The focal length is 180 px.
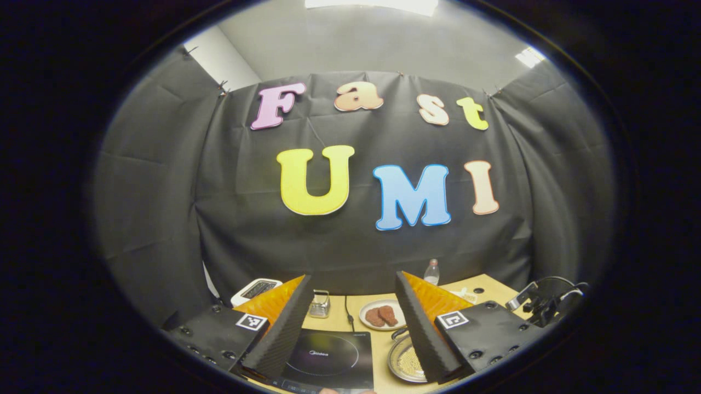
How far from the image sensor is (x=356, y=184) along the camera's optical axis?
28.72 inches

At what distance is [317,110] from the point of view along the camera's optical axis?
749 mm

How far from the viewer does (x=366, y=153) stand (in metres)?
0.74

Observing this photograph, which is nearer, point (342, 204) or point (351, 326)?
point (351, 326)

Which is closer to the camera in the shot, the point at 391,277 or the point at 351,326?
the point at 351,326

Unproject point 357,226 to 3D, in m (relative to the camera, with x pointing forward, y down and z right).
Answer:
(0.730, 0.130, 0.034)

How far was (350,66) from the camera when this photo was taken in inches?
56.11

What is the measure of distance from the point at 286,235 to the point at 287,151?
16.96 inches

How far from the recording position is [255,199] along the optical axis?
725 mm

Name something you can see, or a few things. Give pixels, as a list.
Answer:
- cooktop (328, 355)
- pot (402, 361)

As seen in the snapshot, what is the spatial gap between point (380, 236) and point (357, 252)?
129mm

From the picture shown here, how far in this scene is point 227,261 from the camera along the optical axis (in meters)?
0.72

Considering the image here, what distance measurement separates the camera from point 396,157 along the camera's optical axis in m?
0.74

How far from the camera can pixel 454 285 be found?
25.29 inches

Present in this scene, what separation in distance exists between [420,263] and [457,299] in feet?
2.48

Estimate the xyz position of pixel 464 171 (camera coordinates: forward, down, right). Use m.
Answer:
(0.729, -0.160, 0.569)

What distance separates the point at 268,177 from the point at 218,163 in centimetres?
34.3
